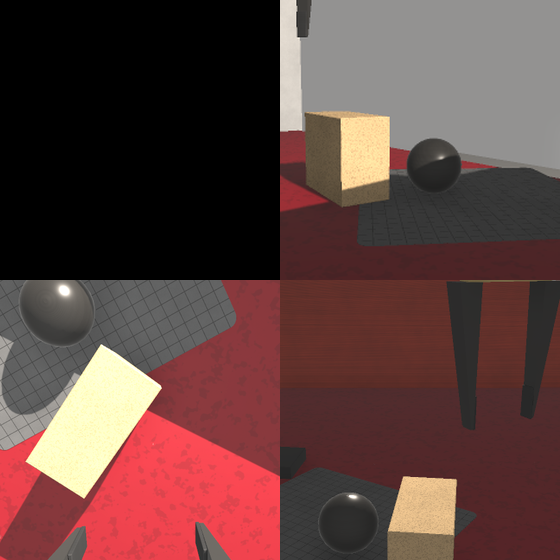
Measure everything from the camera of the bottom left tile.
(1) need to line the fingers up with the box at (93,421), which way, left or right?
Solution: left
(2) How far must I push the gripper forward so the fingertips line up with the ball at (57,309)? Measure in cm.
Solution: 11.6
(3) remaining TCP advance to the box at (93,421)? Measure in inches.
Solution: 3.5
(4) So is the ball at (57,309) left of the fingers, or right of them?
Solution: left
